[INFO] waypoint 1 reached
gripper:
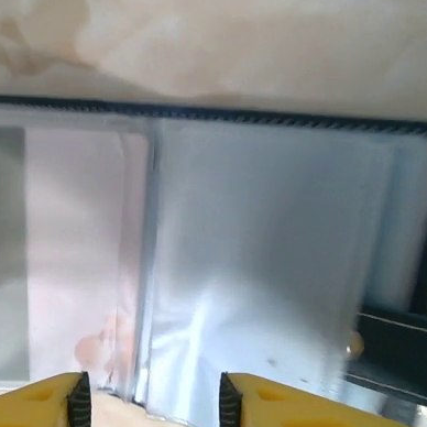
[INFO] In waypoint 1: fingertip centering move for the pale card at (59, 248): 3.0 cm to the left, then 0.8 cm up.
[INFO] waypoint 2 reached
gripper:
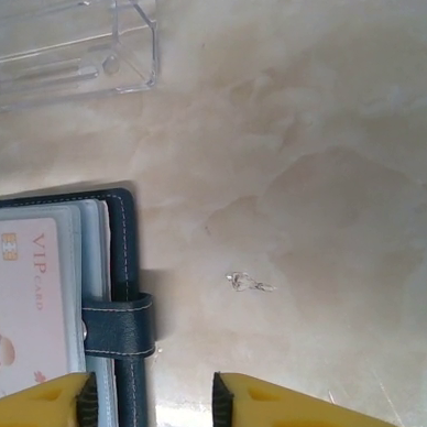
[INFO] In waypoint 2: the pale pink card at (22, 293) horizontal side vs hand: Left.
